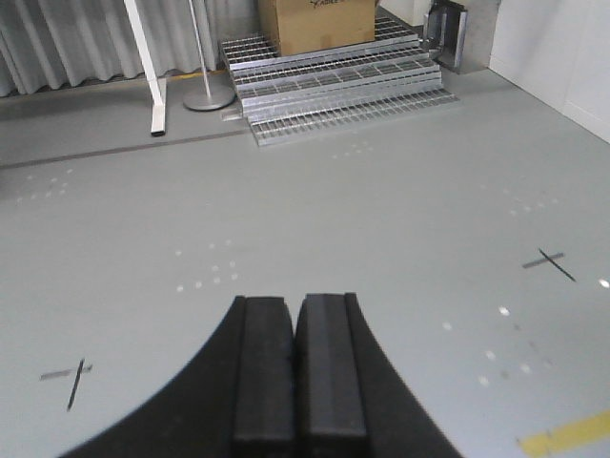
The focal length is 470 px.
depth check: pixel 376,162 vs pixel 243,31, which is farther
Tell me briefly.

Pixel 243,31 is the farther one.

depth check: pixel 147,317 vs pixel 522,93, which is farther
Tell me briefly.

Pixel 522,93 is the farther one.

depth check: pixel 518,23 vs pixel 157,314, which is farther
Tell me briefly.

Pixel 518,23 is the farther one.

